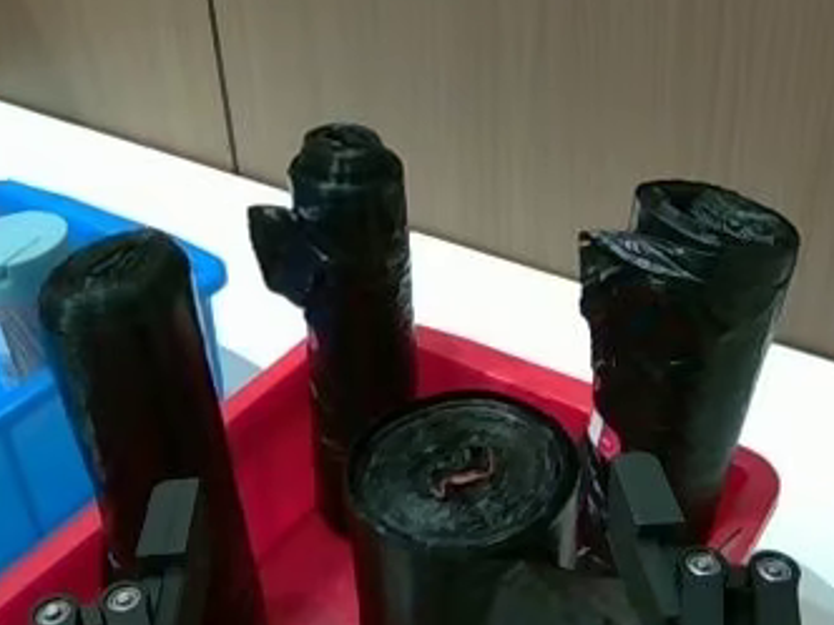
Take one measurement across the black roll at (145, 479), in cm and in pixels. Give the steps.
True span ~ 3.7 cm
Endpoints: (97, 490), (229, 461)
Apparent span = sqrt((229 - 97)**2 + (490 - 461)**2) = 135 px
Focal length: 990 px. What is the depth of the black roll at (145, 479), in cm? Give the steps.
Depth = focal length * true span / apparent span = 990 * 3.7 / 135 = 27.1 cm
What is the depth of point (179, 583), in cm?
14.3
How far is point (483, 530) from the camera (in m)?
0.176
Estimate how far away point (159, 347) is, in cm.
25.6
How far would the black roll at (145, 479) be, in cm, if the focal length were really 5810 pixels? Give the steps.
Depth = focal length * true span / apparent span = 5810 * 3.7 / 135 = 159.2 cm
